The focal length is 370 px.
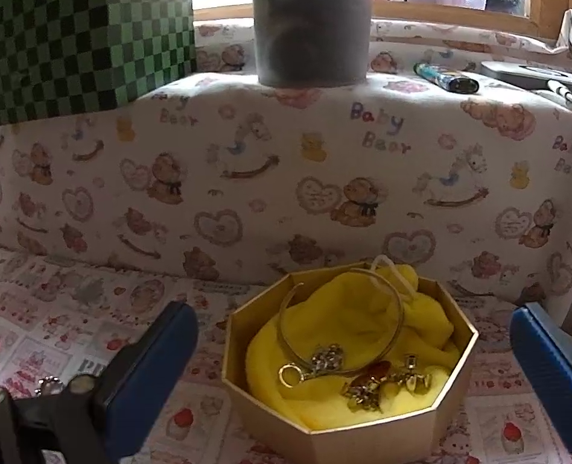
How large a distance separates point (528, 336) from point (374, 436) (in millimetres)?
74

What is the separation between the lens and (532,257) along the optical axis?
0.23 metres

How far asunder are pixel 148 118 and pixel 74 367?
0.570 ft

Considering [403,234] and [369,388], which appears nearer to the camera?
[369,388]

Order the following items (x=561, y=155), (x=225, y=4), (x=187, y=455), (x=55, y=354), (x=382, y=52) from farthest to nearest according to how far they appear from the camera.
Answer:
(x=225, y=4)
(x=382, y=52)
(x=55, y=354)
(x=561, y=155)
(x=187, y=455)

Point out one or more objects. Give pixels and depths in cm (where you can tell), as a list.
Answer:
- gold bangle (342, 322)
- lighter (446, 75): 20.6 cm
- gold octagonal box (376, 442): 12.8 cm
- green checkered box (81, 32): 18.0 cm

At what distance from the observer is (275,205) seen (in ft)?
0.80

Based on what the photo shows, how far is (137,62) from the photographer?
0.22 m

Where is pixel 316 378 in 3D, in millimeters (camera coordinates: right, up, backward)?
(13, -77, -183)

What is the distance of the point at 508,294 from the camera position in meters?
0.25

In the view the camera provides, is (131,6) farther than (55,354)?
No

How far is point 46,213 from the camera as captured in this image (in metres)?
0.29

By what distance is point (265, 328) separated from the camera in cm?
20.2

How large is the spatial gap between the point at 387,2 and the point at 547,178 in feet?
0.76

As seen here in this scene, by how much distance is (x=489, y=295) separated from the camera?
0.820 ft

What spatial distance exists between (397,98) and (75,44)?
205mm

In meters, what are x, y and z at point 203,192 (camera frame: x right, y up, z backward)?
(-0.057, 0.026, -0.248)

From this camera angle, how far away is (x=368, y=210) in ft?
0.77
